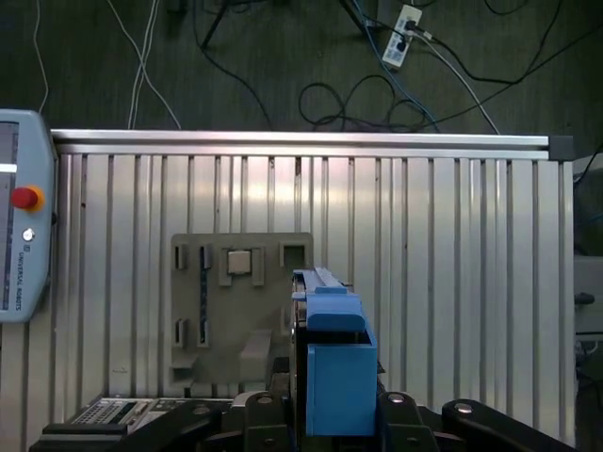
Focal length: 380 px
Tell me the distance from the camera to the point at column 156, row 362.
54.7cm.

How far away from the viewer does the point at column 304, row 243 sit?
52.5cm.

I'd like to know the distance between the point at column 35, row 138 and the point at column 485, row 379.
73.2cm.

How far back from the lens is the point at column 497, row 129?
142.0cm.

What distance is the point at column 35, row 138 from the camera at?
51.1cm.

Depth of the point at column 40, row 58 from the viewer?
141.5cm.

